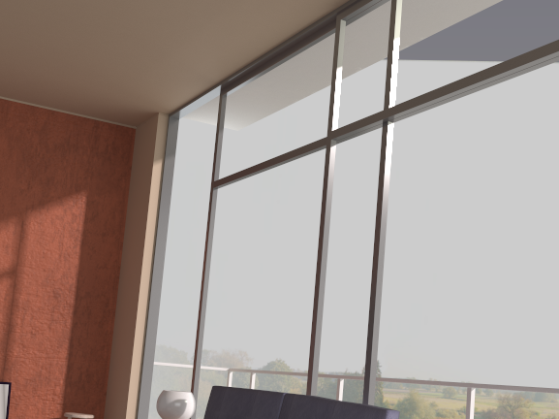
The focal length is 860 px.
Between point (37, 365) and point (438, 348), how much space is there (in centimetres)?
1719

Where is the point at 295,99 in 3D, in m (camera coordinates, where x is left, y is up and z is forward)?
(-0.12, 0.84, 6.69)

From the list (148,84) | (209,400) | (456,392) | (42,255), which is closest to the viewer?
(209,400)

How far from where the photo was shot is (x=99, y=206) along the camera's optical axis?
24.8 ft

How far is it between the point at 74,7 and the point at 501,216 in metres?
19.5

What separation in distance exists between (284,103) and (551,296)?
17.7m

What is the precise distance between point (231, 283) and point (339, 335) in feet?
11.3

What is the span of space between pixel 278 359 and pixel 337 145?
628 cm

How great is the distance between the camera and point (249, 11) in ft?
17.0

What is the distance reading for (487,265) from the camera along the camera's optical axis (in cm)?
2314

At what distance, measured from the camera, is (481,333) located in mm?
22802

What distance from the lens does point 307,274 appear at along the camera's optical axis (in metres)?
24.1

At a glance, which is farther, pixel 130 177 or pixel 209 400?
pixel 130 177

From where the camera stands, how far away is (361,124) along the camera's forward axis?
15.1 feet

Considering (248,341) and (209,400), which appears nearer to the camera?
(209,400)

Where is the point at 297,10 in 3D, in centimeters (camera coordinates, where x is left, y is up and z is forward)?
(-11, 116, 511)

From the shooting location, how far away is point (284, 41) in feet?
18.3

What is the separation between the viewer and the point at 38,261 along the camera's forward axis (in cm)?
725

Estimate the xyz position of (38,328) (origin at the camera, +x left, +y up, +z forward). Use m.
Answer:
(2.01, -0.99, 7.17)

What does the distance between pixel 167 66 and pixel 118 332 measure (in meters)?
2.41

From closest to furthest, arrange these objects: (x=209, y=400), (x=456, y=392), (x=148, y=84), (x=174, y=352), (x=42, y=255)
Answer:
(x=209, y=400), (x=148, y=84), (x=42, y=255), (x=456, y=392), (x=174, y=352)

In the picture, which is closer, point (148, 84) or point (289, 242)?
point (148, 84)

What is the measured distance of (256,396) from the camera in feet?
13.9
